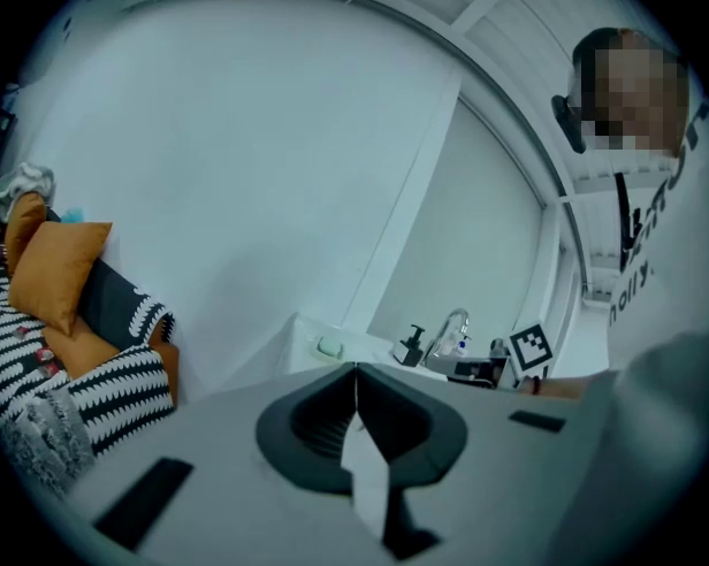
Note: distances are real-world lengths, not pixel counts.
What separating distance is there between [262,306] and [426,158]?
810 mm

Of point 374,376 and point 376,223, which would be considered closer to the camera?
point 374,376

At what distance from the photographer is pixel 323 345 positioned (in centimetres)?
43.5

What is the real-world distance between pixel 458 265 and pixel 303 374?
103.3 cm

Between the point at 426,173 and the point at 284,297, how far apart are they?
27.17 inches

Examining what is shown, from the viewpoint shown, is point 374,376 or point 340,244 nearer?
point 374,376

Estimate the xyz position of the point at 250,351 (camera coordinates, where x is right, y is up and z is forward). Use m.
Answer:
(-0.339, -0.225, 0.501)

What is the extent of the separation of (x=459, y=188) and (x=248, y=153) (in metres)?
1.048

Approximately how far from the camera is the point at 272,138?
43.0cm

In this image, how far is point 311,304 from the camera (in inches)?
21.06

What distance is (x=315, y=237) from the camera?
0.513 meters

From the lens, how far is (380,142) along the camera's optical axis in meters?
0.520

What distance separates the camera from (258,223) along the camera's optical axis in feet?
1.519

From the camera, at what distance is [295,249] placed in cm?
50.1

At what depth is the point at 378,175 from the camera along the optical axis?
53.5cm

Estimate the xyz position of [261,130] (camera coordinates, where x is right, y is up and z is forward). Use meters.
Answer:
(-0.305, 0.495, 0.415)

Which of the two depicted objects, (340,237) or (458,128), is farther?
(458,128)
